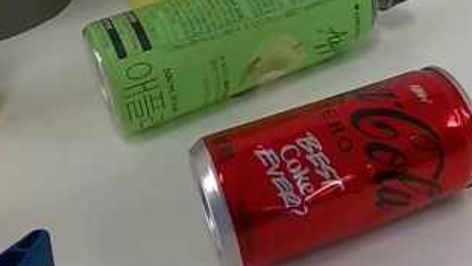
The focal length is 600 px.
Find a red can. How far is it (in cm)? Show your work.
Location: (263, 193)
Edge pixels: (318, 102), (364, 229)
Span in the image = sqrt((364 - 318)**2 + (229 - 102)**2) = 135 px
Actual span ~ 5.0 cm
Depth = focal length * actual span / span in the image = 600 * 5.0 / 135 = 22.2 cm
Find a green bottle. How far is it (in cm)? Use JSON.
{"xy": [152, 64], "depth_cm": 30.3}
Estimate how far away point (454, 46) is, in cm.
36.8
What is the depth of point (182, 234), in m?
0.255
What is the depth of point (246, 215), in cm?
20.1
